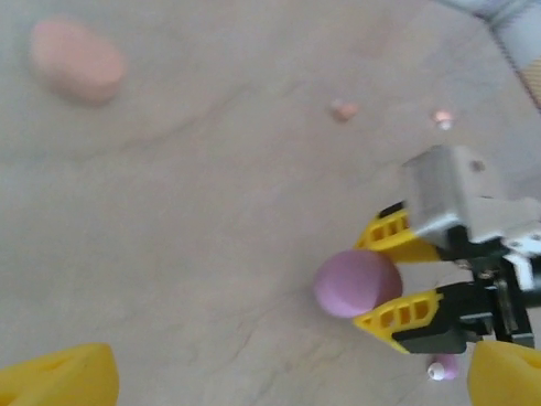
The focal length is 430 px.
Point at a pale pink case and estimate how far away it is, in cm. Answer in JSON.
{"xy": [77, 60], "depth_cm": 27.1}
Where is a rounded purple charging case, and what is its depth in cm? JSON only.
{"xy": [353, 282], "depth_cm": 26.8}
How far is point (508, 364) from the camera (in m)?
0.078
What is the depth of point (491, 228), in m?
0.181
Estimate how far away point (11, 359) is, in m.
0.201
